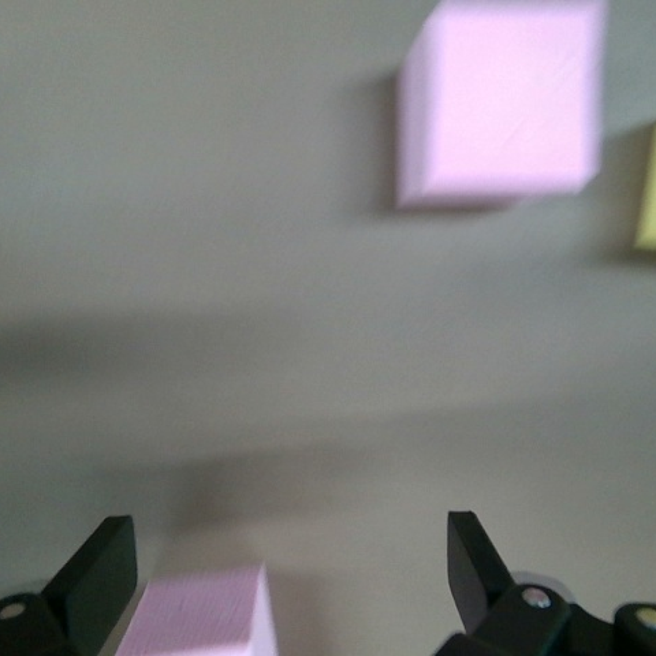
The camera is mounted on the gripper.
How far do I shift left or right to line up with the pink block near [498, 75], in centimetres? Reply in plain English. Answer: My estimate is 7.2 cm to the right.
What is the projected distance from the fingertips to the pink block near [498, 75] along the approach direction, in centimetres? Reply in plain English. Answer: Around 3.8 cm to go.
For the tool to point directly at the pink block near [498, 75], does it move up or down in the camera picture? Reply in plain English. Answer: The answer is up.
